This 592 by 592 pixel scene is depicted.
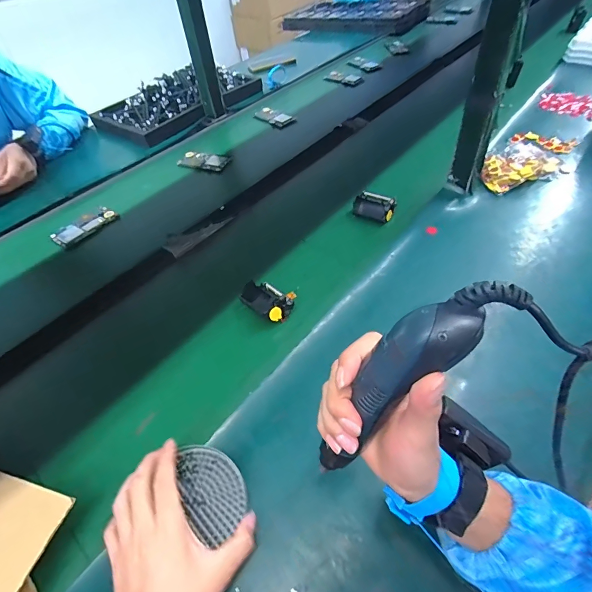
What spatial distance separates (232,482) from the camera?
39.0cm

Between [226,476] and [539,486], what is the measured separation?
295 mm

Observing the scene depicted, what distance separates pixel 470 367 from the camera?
0.484 m

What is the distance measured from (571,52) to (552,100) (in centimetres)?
35.0

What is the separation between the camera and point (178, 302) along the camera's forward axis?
0.690 meters

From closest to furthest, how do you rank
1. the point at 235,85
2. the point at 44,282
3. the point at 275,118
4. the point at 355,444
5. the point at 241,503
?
the point at 355,444 → the point at 241,503 → the point at 44,282 → the point at 275,118 → the point at 235,85

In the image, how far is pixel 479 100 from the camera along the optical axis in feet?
1.902

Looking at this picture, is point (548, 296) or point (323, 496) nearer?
point (323, 496)

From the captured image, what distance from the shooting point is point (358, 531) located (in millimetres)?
369

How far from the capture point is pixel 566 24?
1437 mm

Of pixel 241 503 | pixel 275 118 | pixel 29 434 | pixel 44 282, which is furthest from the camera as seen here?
pixel 275 118

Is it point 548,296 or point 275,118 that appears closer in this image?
point 548,296

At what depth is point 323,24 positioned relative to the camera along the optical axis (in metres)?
1.548

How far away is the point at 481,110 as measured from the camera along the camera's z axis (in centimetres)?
58.7

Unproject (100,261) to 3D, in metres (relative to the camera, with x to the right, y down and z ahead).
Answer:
(-0.406, -0.071, 0.764)

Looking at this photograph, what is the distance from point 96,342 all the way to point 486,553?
1.913 ft

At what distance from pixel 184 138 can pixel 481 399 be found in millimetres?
954

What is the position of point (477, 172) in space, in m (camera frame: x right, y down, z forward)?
(0.332, -0.226, 0.673)

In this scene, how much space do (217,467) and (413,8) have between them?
197.4 centimetres

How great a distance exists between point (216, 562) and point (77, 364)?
1.318 ft

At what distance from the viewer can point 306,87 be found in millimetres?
1139

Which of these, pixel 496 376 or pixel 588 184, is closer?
pixel 496 376

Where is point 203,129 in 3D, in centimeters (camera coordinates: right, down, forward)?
(-26.1, -46.6, 103.1)
